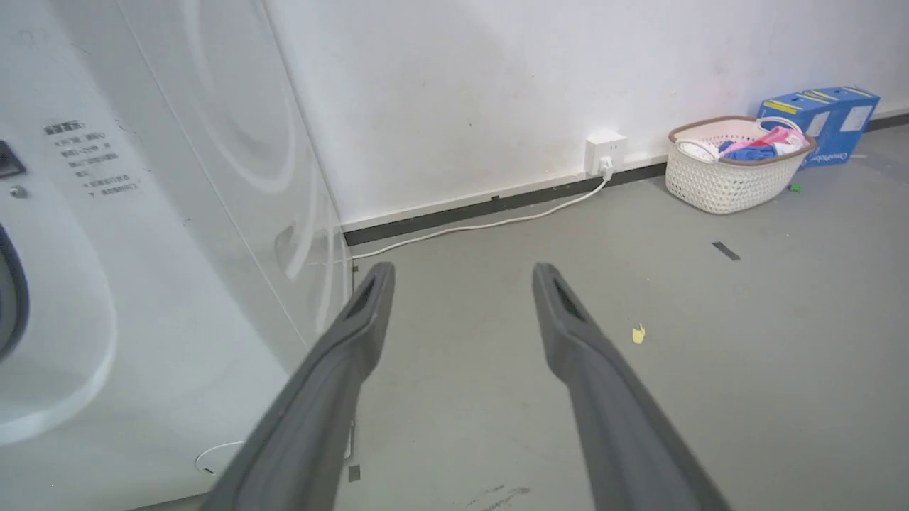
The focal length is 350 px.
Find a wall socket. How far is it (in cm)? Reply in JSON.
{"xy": [604, 150], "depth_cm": 87.4}
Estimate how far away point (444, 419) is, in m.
0.533
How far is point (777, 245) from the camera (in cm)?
71.9
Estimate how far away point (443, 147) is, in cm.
80.5
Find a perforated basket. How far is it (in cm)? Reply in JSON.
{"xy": [724, 185], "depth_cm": 75.8}
